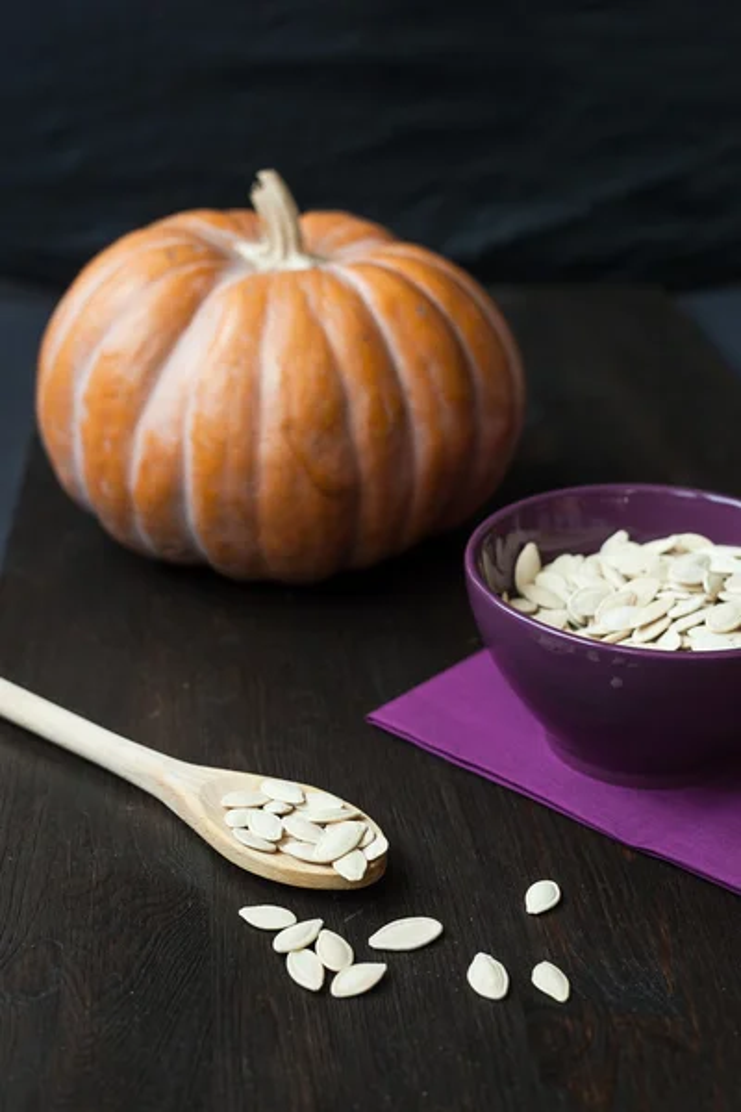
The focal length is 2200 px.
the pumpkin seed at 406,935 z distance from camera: 68.8 centimeters.
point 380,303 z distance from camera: 87.6 centimeters.
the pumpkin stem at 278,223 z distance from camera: 90.1 centimeters.
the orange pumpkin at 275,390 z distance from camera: 85.5 centimeters.
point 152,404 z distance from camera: 86.9 centimeters.
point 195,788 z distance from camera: 73.4 centimeters.
